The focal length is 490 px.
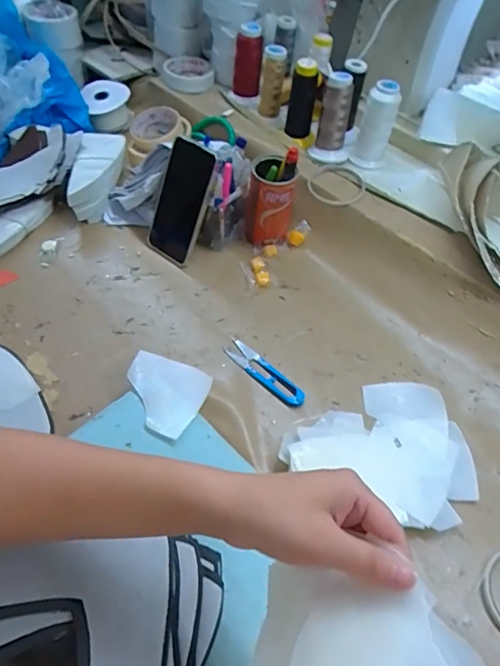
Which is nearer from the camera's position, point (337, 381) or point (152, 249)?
point (337, 381)

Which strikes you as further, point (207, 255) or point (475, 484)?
point (207, 255)

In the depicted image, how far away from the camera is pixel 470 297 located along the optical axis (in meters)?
0.612

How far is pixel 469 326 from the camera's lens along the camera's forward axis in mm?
611

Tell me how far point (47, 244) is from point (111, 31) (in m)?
0.532

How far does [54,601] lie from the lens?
0.358 m

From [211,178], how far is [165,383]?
0.891 feet

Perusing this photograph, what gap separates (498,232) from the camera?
0.676m

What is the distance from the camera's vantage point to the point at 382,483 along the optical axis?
498 millimetres

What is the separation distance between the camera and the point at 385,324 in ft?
2.120

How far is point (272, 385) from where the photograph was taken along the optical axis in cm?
57.6

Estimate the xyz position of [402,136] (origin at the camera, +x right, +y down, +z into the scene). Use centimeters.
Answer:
(23.2, -30.0, 74.6)

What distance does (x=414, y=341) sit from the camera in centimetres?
62.5

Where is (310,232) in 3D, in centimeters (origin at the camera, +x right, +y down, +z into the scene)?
(9.0, -14.8, 71.9)

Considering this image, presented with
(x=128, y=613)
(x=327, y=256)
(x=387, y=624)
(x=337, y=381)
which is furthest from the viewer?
(x=327, y=256)

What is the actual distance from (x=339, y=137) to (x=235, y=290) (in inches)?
11.21

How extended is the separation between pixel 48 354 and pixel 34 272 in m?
0.143

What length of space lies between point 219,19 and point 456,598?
0.880m

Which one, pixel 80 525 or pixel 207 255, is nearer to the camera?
pixel 80 525

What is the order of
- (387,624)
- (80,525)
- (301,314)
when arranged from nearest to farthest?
1. (387,624)
2. (80,525)
3. (301,314)

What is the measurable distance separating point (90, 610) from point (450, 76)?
902 mm

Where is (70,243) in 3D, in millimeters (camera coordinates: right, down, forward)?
(-261, -130, 705)

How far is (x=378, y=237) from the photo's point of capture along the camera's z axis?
2.191 feet
